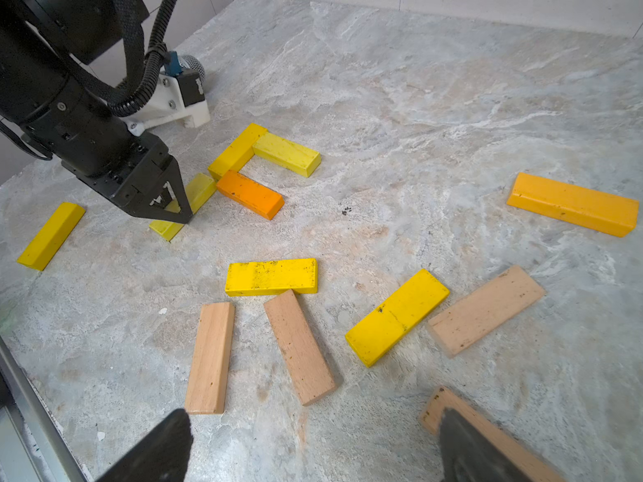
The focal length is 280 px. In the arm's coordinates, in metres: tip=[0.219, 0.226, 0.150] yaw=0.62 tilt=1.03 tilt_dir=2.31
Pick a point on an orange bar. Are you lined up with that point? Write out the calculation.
Orange bar: pixel (246, 191)
Spot straight below the gripper: (343, 435)
Error right in the picture ≈ -0.102 m
Error up in the picture ≈ 0.232 m
Picture right, in the arm's axes = (cos(yaw), sin(yaw)) = (cos(0.62), sin(0.62)) = (0.814, 0.581)
Picture up, in the arm's axes = (-sin(yaw), cos(yaw)) = (-0.581, 0.814)
Move = error right · picture right + error up · picture up = -0.102 · (0.814, 0.581) + 0.232 · (-0.581, 0.814) = (-0.218, 0.130) m
Goal = tip + move = (0.219, 0.226) + (-0.218, 0.130) = (0.001, 0.356) m
Length of the move = √((-0.218)² + 0.130²) = 0.254 m
Lined up (within 0.02 m)? 0.254 ≥ 0.02, so no
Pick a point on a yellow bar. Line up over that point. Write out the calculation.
Yellow bar: pixel (287, 153)
Spot straight below the gripper: (343, 435)
Error right in the picture ≈ -0.053 m
Error up in the picture ≈ 0.281 m
Picture right, in the arm's axes = (cos(yaw), sin(yaw)) = (cos(0.62), sin(0.62)) = (0.814, 0.581)
Picture up, in the arm's axes = (-sin(yaw), cos(yaw)) = (-0.581, 0.814)
Move = error right · picture right + error up · picture up = -0.053 · (0.814, 0.581) + 0.281 · (-0.581, 0.814) = (-0.206, 0.198) m
Goal = tip + move = (0.219, 0.226) + (-0.206, 0.198) = (0.013, 0.424) m
Length of the move = √((-0.206)² + 0.198²) = 0.286 m
Already lined up (within 0.02 m)? 0.286 ≥ 0.02, so no
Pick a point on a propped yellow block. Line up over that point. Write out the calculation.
Propped yellow block: pixel (45, 244)
Spot straight below the gripper: (343, 435)
Error right in the picture ≈ -0.362 m
Error up in the picture ≈ 0.191 m
Picture right, in the arm's axes = (cos(yaw), sin(yaw)) = (cos(0.62), sin(0.62)) = (0.814, 0.581)
Picture up, in the arm's axes = (-sin(yaw), cos(yaw)) = (-0.581, 0.814)
Move = error right · picture right + error up · picture up = -0.362 · (0.814, 0.581) + 0.191 · (-0.581, 0.814) = (-0.406, -0.055) m
Goal = tip + move = (0.219, 0.226) + (-0.406, -0.055) = (-0.187, 0.171) m
Length of the move = √((-0.406)² + (-0.055)²) = 0.410 m
Already lined up (within 0.02 m)? 0.410 ≥ 0.02, so no
